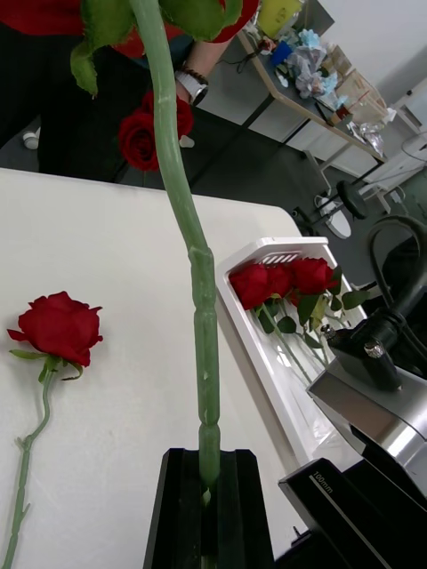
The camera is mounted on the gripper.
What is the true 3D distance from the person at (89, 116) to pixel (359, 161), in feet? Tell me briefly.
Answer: About 14.0 ft, straight-line.
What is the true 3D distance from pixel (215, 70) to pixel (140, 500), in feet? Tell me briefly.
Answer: About 8.7 ft, straight-line.
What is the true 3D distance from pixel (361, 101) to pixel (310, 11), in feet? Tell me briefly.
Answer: About 2.1 ft, straight-line.
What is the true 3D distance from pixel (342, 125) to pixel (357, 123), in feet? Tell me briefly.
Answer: About 1.4 ft, straight-line.
